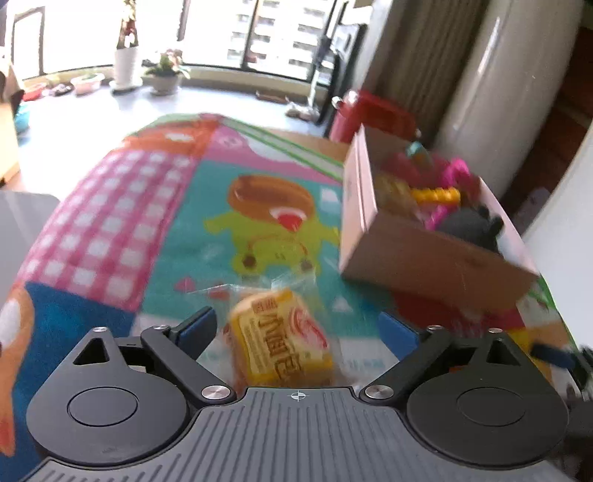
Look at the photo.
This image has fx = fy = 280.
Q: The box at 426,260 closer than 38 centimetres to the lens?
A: yes
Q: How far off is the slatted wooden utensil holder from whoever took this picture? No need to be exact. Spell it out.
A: not in this picture
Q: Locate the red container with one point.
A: 371,115
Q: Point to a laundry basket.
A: not visible
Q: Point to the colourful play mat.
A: 111,223
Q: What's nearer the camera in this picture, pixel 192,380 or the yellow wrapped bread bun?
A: pixel 192,380
